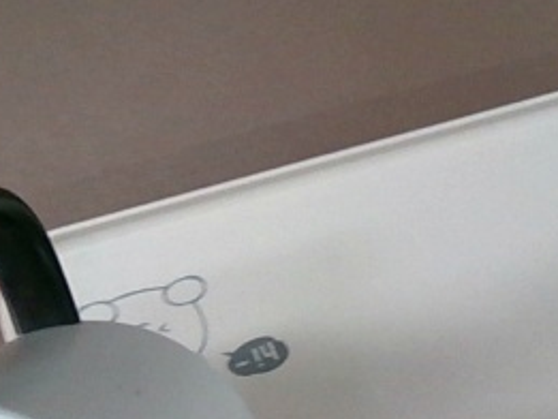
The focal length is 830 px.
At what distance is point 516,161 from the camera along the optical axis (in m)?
0.379

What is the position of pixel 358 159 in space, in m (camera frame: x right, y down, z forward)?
(0.036, -0.022, 0.377)

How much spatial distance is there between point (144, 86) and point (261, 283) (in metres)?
0.102

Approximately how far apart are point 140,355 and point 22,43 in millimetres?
242

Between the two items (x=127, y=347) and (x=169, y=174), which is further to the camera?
(x=169, y=174)

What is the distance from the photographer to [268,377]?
371 millimetres

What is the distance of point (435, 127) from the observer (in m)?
0.379

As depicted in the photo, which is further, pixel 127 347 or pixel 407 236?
pixel 407 236

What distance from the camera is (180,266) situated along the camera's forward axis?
1.221ft

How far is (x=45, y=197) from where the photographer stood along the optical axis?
1.230 ft

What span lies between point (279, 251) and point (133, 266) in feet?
0.215

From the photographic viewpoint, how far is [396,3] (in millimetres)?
384

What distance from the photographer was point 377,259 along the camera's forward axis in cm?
37.5

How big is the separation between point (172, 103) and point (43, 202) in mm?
73

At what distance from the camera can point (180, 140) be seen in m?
0.378

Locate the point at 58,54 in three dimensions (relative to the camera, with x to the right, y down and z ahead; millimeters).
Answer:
(-98, -68, 378)

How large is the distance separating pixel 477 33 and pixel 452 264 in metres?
0.105

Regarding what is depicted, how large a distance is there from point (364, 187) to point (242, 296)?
0.074 m

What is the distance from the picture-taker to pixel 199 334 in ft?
1.217

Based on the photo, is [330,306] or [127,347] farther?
[330,306]

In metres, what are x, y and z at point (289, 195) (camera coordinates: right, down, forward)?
(0.005, -0.005, 0.375)
